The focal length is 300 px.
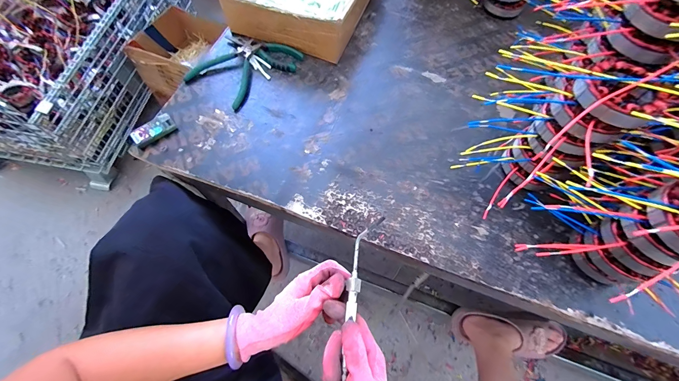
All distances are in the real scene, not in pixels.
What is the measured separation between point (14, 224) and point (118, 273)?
1.056 m

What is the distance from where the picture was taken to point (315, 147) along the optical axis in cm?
50.2

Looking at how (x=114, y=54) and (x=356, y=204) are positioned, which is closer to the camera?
(x=356, y=204)

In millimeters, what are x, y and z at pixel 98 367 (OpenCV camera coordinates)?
(-252, 185, 312)

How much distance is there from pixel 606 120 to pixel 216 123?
54.5 centimetres

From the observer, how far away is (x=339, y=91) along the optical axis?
1.833 ft

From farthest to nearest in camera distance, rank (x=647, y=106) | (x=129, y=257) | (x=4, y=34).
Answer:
(x=4, y=34) → (x=129, y=257) → (x=647, y=106)

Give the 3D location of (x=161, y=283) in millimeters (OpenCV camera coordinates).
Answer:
(-235, 123, 393)

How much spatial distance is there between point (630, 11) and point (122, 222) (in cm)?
69.9

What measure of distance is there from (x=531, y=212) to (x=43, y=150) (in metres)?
1.347

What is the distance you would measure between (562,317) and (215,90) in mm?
654

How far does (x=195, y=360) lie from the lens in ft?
1.106

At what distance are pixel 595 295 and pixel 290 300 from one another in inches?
16.39

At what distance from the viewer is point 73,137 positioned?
2.890 ft

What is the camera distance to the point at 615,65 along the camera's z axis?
0.344 m

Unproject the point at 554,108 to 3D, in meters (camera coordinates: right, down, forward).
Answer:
(0.273, -0.104, 0.378)

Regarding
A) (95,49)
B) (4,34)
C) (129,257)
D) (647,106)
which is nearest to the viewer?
(647,106)

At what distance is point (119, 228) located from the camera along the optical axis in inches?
15.82

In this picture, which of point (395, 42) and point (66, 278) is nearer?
point (395, 42)

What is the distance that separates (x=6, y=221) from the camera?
1047 mm

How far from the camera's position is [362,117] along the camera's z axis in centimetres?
53.4

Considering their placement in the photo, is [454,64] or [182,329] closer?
[182,329]

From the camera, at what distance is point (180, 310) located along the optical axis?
1.358ft
